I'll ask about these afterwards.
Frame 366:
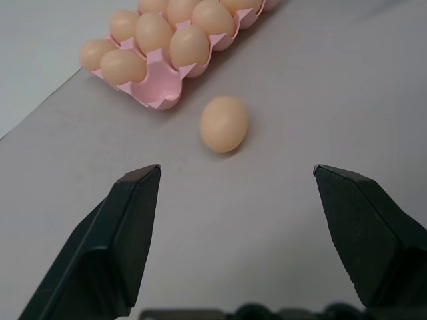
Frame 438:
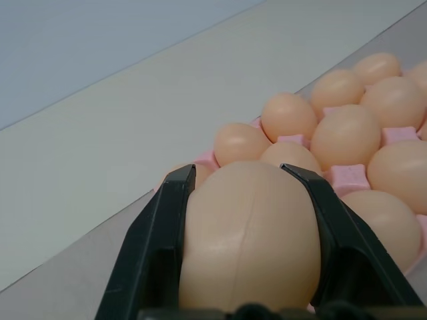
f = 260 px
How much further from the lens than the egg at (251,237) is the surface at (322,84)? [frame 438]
About 15.1 cm.
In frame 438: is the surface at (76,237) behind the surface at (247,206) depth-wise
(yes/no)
Yes.
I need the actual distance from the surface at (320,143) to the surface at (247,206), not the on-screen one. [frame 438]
11.5 cm
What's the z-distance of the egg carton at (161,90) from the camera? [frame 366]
That's 25.8 cm.
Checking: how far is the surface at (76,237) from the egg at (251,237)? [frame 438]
Somewhere around 20.1 cm.
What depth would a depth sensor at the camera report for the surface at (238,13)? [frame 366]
Depth: 26.2 cm.
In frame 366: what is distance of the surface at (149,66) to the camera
Approximately 25.4 cm.
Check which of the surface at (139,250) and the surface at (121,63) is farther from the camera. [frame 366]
The surface at (121,63) is further.
